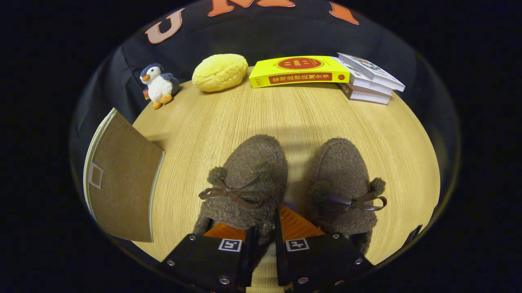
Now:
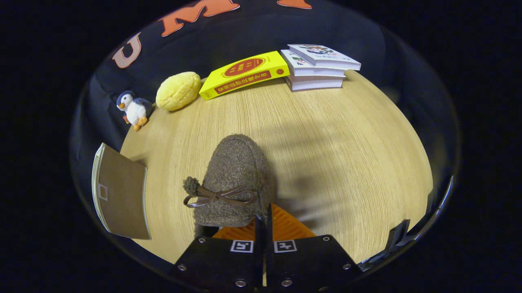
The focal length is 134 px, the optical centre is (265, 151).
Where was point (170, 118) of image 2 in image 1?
[204, 99]
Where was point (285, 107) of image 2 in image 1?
[347, 112]
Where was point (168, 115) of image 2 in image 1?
[201, 96]
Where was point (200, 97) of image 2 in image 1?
[245, 83]
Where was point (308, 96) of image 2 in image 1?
[364, 107]
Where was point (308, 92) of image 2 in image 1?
[363, 103]
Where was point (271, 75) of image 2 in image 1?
[332, 79]
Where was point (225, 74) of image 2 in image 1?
[279, 65]
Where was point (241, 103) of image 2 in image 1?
[300, 99]
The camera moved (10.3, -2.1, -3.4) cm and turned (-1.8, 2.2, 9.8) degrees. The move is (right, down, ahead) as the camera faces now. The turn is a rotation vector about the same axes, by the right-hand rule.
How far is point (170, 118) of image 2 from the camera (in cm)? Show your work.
Same point in image 1: (204, 99)
Lens distortion: too large to triangulate
Depth ~ 35.6 cm
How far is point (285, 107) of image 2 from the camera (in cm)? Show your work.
Same point in image 1: (347, 112)
Lens distortion: too large to triangulate
Depth ~ 27.2 cm
